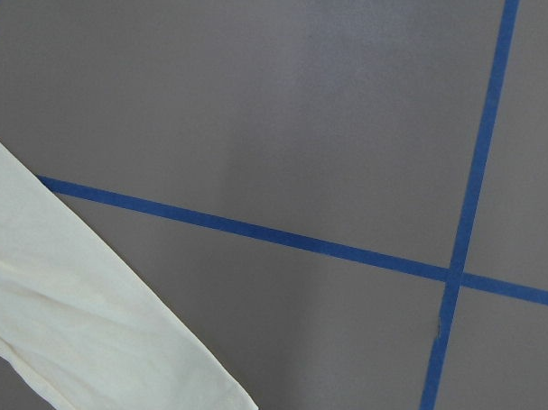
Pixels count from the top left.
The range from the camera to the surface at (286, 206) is 310 mm.
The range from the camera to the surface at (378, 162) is 307 mm.
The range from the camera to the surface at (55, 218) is 323 mm.
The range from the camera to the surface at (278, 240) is 309 mm.
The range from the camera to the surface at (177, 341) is 306 mm.
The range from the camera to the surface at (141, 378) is 306 mm.
